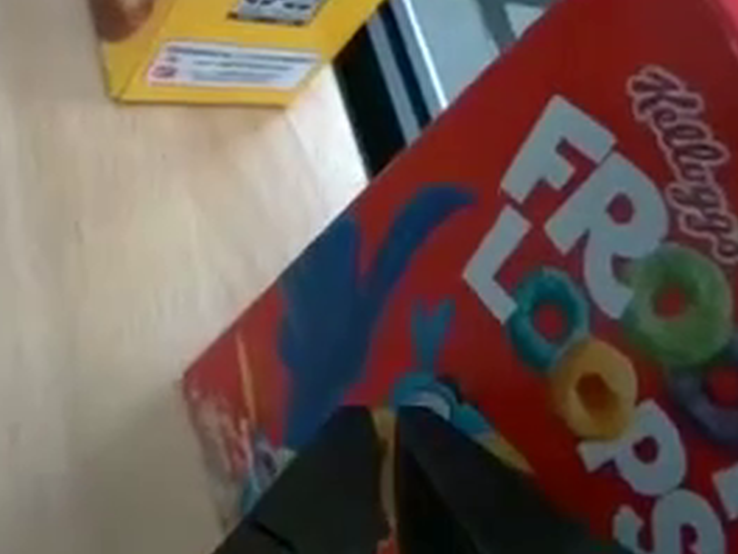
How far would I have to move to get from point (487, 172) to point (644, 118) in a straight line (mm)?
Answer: About 20 millimetres, straight-line.
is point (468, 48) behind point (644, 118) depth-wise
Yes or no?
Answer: Yes
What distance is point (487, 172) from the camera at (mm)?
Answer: 98 millimetres or so.
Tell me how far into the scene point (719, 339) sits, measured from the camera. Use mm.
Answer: It's roughly 78 millimetres from the lens.
